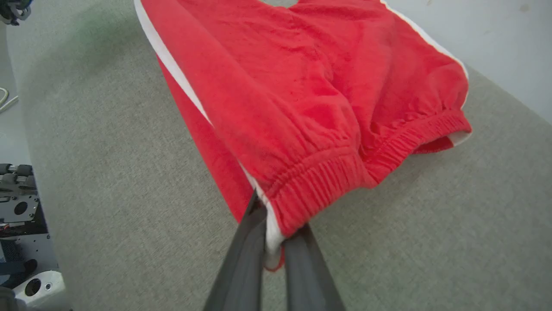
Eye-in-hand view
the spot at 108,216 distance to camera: 169 mm.
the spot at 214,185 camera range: 166 mm.
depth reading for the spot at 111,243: 162 mm.
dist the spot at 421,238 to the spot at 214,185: 156 mm.
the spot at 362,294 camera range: 134 mm.
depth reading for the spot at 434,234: 149 mm.
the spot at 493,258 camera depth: 142 mm.
